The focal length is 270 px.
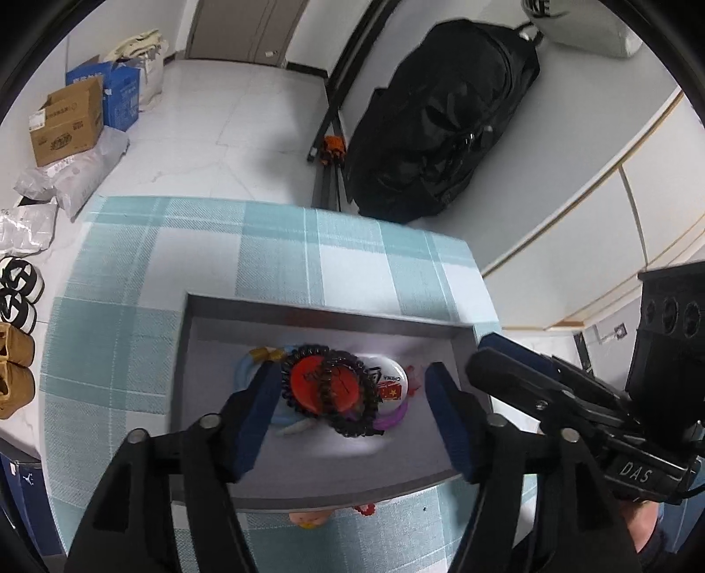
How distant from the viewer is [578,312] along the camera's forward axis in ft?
2.889

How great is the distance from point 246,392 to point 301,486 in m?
0.093

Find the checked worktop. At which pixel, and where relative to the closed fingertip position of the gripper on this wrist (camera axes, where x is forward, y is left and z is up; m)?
(281, 246), offset (0.091, 0.059, 0.080)

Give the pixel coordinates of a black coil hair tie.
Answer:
(353, 425)

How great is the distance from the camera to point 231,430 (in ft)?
0.231

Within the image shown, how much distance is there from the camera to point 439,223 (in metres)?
0.508

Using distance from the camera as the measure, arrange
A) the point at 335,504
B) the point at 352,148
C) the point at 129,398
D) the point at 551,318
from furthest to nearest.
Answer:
1. the point at 551,318
2. the point at 352,148
3. the point at 129,398
4. the point at 335,504

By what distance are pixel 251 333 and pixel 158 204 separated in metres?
0.157

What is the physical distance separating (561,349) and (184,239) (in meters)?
1.688

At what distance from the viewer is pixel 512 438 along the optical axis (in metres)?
0.061

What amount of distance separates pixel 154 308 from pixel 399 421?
0.631ft

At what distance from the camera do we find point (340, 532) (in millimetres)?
128

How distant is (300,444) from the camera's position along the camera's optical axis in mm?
149

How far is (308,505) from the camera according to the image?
91 millimetres

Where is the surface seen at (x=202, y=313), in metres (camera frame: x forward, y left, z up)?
(0.126, 0.078, -0.007)

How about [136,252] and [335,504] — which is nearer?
[335,504]

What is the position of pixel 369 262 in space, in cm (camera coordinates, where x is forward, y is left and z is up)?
(25.2, -1.6, 3.5)

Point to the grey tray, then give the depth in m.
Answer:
[308,467], 0.143 m

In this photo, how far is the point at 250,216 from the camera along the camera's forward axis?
222 millimetres

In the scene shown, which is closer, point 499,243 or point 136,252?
point 136,252
